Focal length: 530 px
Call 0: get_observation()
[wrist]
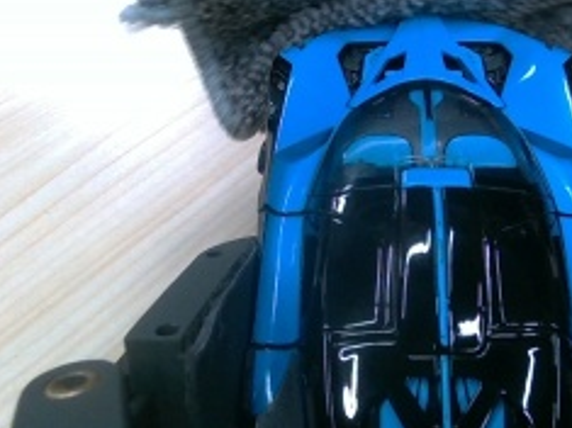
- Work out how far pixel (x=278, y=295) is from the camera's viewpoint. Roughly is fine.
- 85 millimeters
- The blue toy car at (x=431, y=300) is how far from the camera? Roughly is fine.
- 71 millimeters
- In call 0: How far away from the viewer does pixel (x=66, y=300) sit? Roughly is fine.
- 198 millimeters
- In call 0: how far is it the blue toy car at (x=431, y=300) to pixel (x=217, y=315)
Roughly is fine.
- 29 millimeters
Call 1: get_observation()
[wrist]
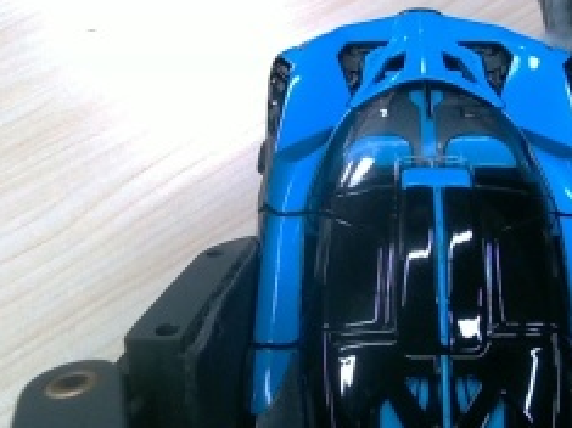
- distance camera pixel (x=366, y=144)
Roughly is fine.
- 88 millimeters
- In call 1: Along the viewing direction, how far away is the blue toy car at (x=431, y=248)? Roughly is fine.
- 73 millimeters
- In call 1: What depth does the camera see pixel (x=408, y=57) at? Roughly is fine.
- 102 millimeters
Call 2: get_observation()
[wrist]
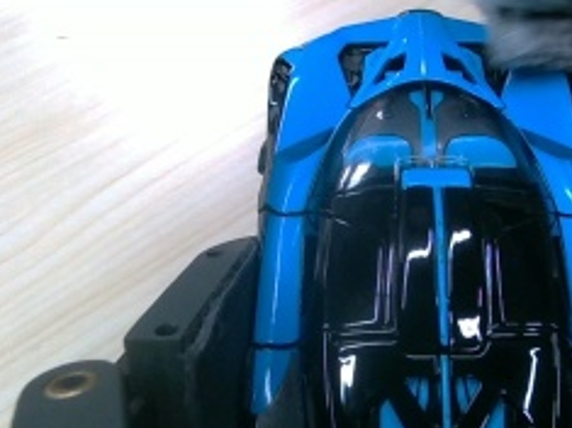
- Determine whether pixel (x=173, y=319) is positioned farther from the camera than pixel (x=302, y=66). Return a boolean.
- false
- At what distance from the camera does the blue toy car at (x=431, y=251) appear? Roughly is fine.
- 73 millimeters
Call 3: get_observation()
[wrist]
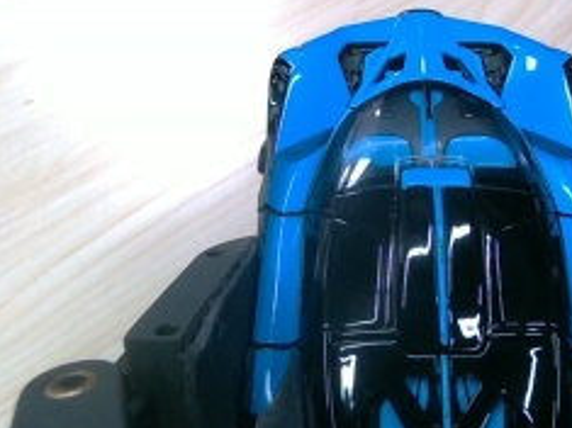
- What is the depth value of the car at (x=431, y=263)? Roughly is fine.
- 72 millimeters
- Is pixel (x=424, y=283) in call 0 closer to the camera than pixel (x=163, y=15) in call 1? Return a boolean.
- true
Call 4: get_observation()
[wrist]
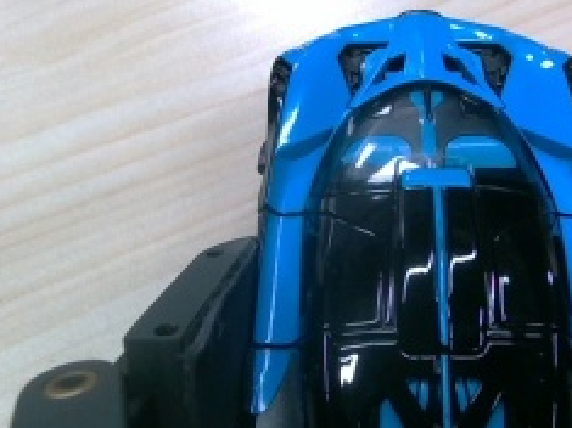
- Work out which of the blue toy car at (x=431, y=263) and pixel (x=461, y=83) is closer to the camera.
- the blue toy car at (x=431, y=263)
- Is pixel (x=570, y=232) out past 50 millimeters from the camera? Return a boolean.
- true
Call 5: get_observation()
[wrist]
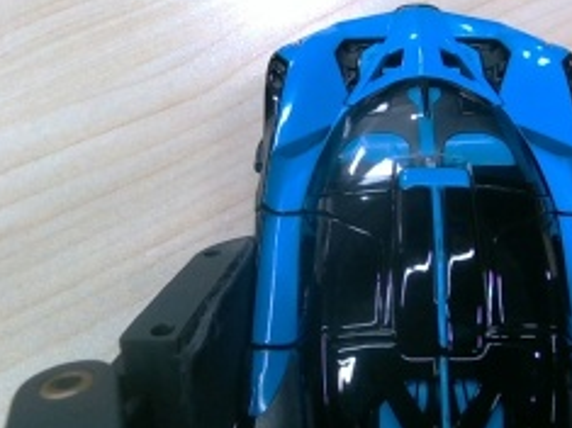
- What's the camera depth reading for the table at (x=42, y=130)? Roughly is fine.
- 147 millimeters
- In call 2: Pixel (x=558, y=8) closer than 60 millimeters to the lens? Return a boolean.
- false
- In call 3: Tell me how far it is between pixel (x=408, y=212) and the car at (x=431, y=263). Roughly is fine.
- 9 millimeters
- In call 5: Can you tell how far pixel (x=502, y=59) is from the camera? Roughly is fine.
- 99 millimeters
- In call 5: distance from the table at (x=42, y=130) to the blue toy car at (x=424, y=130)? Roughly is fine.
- 103 millimeters
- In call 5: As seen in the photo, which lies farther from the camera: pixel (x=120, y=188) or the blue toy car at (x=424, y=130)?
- pixel (x=120, y=188)
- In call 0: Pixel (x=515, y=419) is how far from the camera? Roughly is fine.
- 64 millimeters
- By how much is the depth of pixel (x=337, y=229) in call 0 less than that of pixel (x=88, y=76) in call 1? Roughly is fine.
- 186 millimeters
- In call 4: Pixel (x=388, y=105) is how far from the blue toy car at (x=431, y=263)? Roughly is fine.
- 34 millimeters
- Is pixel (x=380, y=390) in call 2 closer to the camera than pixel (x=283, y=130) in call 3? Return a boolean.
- true
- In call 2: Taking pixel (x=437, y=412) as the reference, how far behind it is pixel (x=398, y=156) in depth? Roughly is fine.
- 21 millimeters
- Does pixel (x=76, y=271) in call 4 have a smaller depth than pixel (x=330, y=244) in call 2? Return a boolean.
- false
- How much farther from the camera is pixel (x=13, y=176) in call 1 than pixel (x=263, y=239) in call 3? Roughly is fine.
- 146 millimeters
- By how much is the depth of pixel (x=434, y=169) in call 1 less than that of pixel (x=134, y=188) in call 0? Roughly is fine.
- 141 millimeters
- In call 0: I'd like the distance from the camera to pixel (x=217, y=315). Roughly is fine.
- 73 millimeters
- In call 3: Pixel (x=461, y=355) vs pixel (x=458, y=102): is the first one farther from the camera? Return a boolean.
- false
